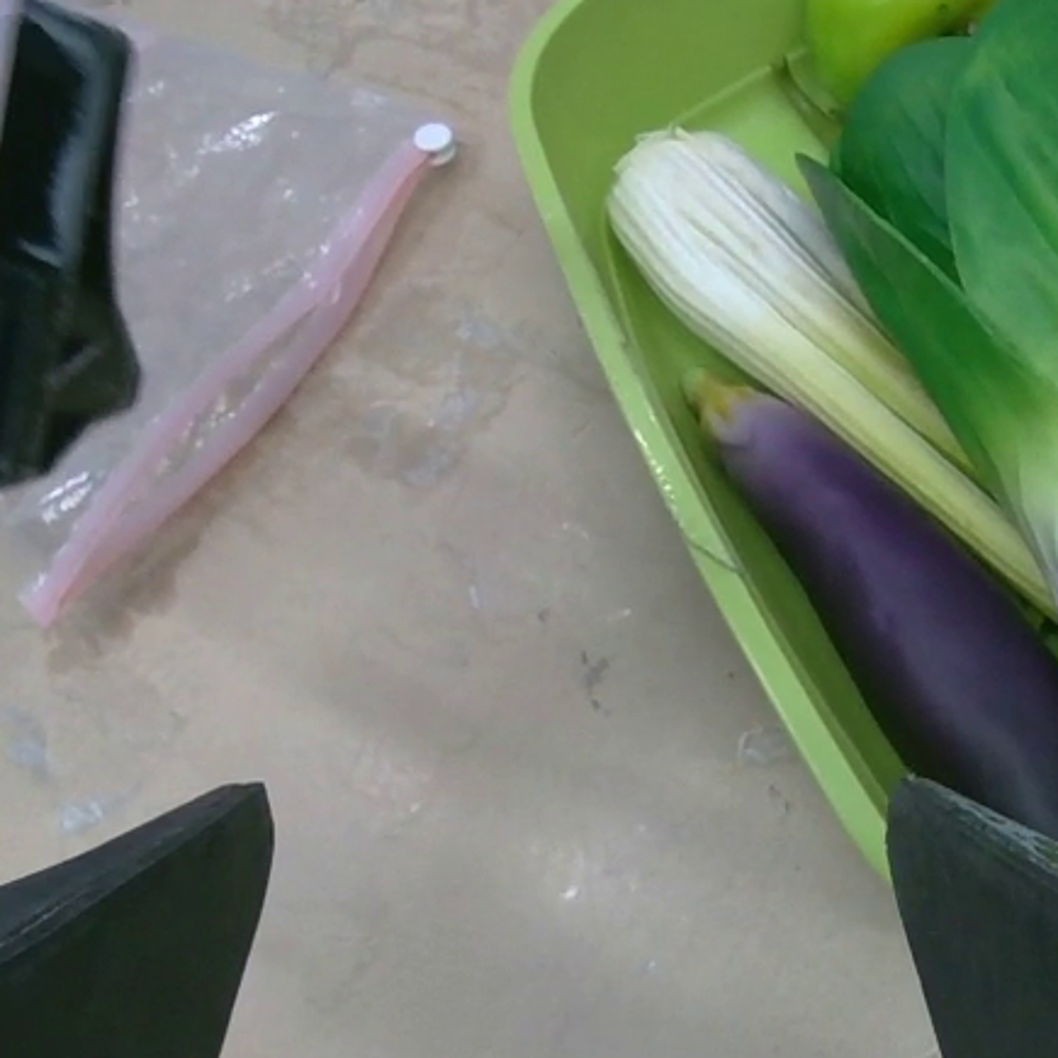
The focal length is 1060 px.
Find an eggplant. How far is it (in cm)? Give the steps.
Pixel: (981, 711)
Opposite edges: (849, 672), (982, 570)
Size in the image = sqrt((982 - 849)^2 + (672 - 570)^2) = 168 px
Actual size: about 4.6 cm
Distance from the camera = focal length * actual size / size in the image = 1060 * 4.6 / 168 = 29.0 cm
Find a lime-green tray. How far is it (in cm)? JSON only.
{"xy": [650, 54], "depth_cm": 38.3}
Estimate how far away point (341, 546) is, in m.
0.392
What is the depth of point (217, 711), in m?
0.377
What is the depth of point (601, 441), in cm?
38.3
